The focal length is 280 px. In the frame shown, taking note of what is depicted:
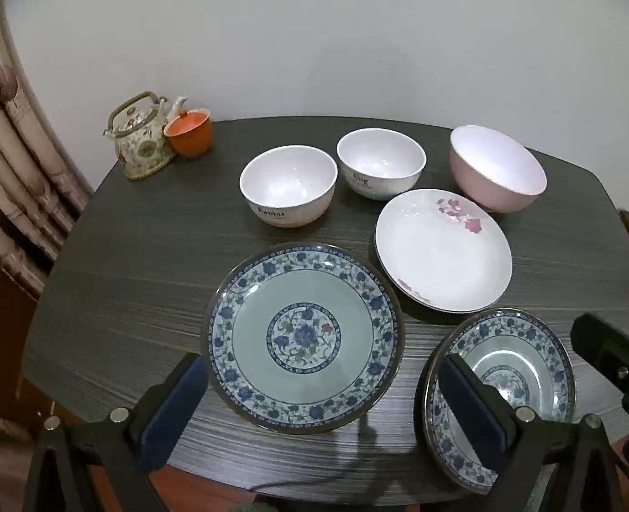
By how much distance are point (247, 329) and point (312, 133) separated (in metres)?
0.359

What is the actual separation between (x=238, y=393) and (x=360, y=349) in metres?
0.123

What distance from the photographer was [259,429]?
8.57 inches

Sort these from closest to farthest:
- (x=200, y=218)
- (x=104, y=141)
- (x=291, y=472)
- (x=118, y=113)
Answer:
(x=291, y=472)
(x=200, y=218)
(x=118, y=113)
(x=104, y=141)

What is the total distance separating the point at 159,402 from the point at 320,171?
12.71 inches

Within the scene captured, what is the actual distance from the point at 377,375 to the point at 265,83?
51.0 centimetres

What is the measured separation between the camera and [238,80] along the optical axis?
0.451m

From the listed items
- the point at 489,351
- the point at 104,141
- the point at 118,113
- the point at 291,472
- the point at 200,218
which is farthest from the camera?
the point at 104,141

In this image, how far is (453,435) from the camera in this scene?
19.1cm

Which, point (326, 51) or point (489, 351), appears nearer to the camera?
point (489, 351)

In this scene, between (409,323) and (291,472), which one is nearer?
(291,472)

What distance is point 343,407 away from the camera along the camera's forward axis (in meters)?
0.217

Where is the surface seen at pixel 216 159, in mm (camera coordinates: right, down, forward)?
(-171, -168, 448)

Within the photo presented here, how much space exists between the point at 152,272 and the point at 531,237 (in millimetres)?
528

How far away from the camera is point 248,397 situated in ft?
0.750

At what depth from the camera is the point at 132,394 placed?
0.234 meters

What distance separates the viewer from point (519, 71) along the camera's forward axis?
0.328 m

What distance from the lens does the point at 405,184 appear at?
0.317 metres

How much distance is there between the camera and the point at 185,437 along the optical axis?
21.1 cm

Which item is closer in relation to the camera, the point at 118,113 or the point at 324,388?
the point at 324,388

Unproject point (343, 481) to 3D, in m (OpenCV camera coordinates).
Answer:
(0.023, 0.196, 0.187)

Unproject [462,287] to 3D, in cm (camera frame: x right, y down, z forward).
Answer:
(16.3, 3.3, 28.0)

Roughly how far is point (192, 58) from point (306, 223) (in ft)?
1.384
